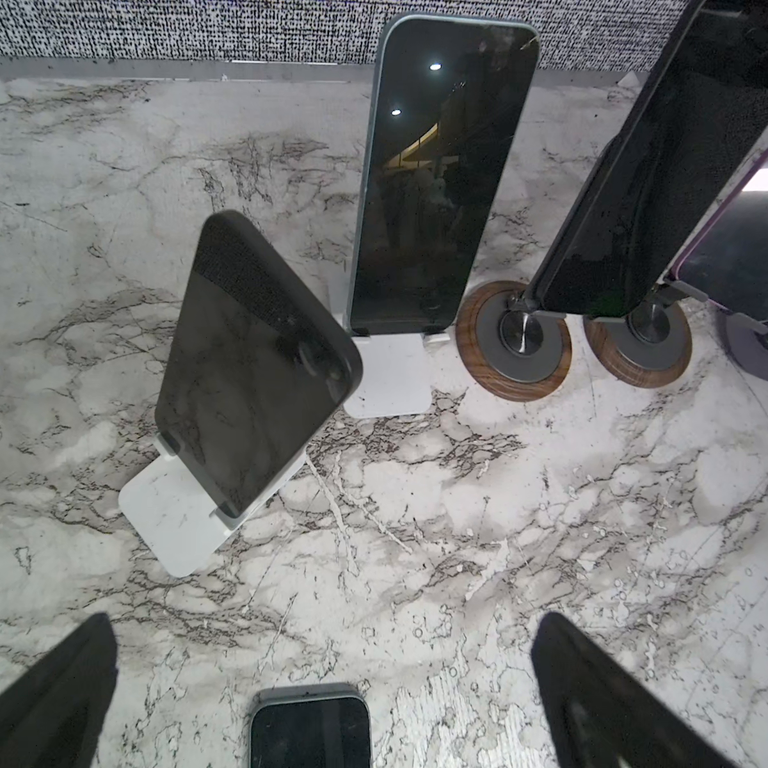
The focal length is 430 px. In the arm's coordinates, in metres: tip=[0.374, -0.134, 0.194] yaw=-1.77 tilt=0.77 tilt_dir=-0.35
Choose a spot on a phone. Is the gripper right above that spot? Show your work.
Phone: pixel (255, 359)
Where the gripper would land: (275, 571)
Error right in the picture ≈ -0.017 m
Error up in the picture ≈ 0.078 m
Picture right, in the arm's axes = (cos(yaw), sin(yaw)) = (cos(-1.77), sin(-1.77)) = (-0.198, -0.980)
Picture up, in the arm's axes = (-sin(yaw), cos(yaw)) = (0.980, -0.198)
Move = error right × picture right + error up × picture up = -0.017 × (-0.198, -0.980) + 0.078 × (0.980, -0.198) = (0.080, 0.001) m
Goal = tip + move = (0.374, -0.134) + (0.080, 0.001) = (0.454, -0.133) m
Distance to move = √(0.080² + 0.001²) = 0.080 m
Lined up (within 0.02 m)? 0.080 ≥ 0.02, so no
